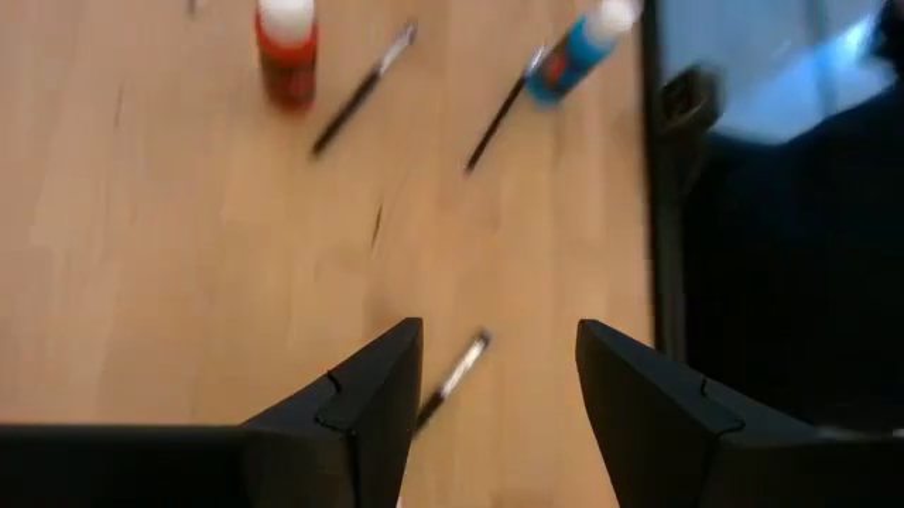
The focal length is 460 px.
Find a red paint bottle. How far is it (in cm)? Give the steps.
Pixel: (287, 21)
Edge pixels: (260, 55), (315, 55)
Span in the image = 315 - 260 = 55 px
Real span ~ 2.9 cm
Depth = focal length * real span / span in the image = 460 * 2.9 / 55 = 24.3 cm
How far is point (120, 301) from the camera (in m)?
0.259
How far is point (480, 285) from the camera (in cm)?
33.7
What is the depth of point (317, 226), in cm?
30.5
